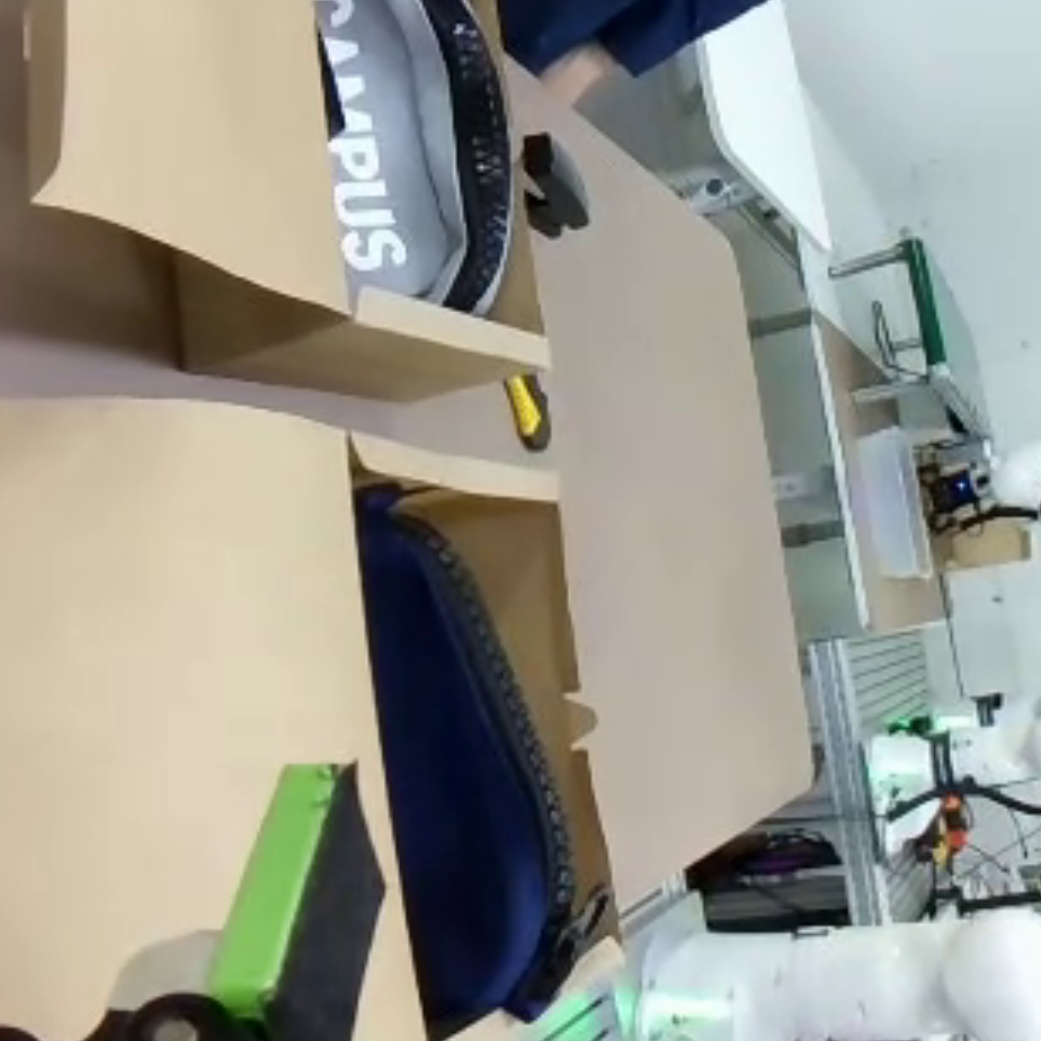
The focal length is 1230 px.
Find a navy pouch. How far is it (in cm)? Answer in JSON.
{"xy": [461, 775], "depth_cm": 45.7}
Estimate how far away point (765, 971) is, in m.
1.048
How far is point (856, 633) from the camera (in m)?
2.297
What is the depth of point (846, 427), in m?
2.323
